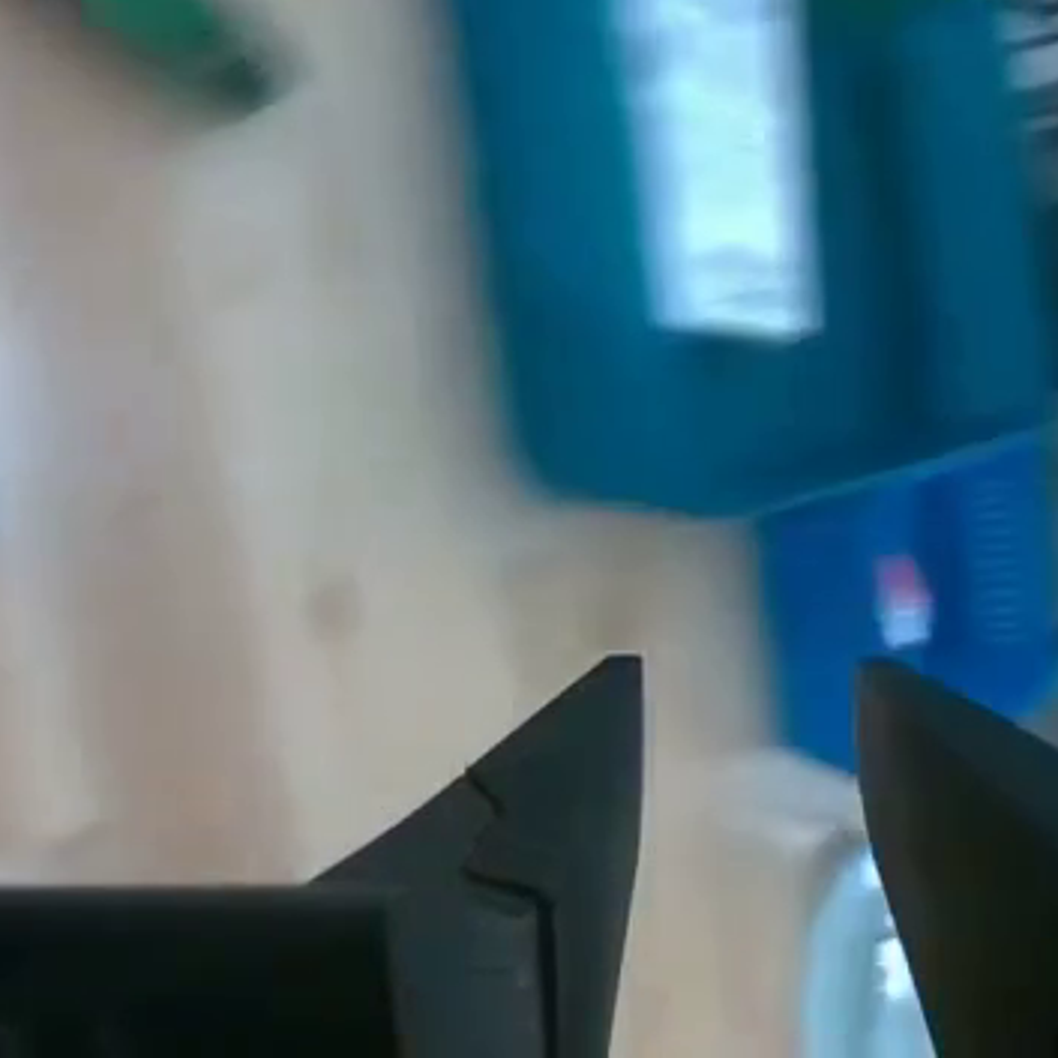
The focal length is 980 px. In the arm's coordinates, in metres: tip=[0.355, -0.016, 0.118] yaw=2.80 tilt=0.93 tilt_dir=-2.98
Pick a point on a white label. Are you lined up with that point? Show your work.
White label: at (711, 28)
Where the gripper would land if it went straight down: (198, 631)
Gap right in the image ≈ 0.132 m
Gap up in the image ≈ 0.172 m
Image right, in the arm's axes = (cos(yaw), sin(yaw)) = (cos(2.80), sin(2.80)) = (-0.942, 0.335)
Image up, in the arm's axes = (-sin(yaw), cos(yaw)) = (-0.335, -0.942)
Move = gap right × image right + gap up × image up = 0.132 × (-0.942, 0.335) + 0.172 × (-0.335, -0.942) = (-0.182, -0.118) m
New position = tip + move = (0.355, -0.016) + (-0.182, -0.118) = (0.173, -0.134) m
Length of the move = √((-0.182)² + (-0.118)²) = 0.217 m
Lined up (within 0.02 m)? 0.217 ≥ 0.02, so no
